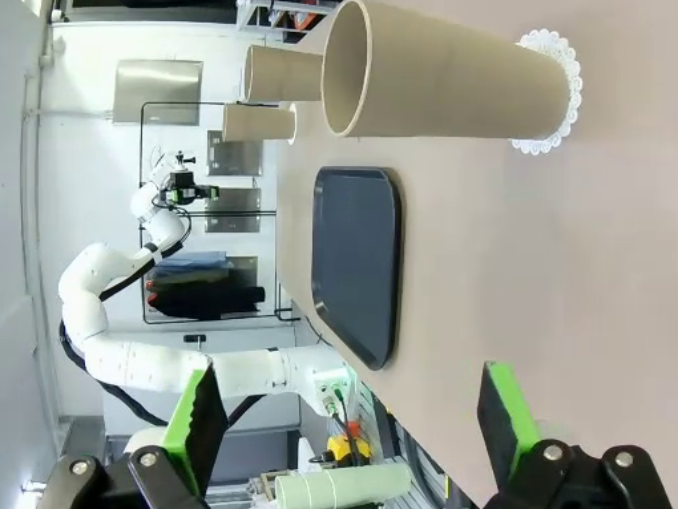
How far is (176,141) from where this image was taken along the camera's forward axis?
161.91 inches

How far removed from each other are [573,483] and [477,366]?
349 mm

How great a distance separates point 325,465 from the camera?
107.6 centimetres

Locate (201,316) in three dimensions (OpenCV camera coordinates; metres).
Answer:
(-1.232, 0.564, 4.194)

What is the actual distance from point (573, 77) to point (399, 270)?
325 millimetres

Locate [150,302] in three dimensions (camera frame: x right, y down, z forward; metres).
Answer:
(-1.672, 0.432, 4.068)

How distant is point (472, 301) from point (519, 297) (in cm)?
6.6

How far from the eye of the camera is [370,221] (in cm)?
64.6

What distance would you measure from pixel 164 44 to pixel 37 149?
1.536 m

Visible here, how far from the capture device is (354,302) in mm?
715

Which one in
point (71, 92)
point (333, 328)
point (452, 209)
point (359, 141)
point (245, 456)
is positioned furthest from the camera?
point (245, 456)

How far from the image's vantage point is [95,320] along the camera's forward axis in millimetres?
1014

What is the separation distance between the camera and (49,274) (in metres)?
3.959

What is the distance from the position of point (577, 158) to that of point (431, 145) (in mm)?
206

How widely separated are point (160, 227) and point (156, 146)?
3.181 m

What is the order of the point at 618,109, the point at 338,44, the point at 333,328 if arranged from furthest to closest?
the point at 333,328
the point at 338,44
the point at 618,109

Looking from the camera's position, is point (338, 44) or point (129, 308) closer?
point (338, 44)

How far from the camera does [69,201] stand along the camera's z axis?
12.906 feet

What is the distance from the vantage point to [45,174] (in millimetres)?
3843

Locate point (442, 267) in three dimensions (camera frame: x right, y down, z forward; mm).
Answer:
(104, 14, 483)

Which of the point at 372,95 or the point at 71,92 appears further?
the point at 71,92

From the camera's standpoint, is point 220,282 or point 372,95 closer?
point 372,95

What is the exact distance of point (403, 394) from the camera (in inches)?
22.40
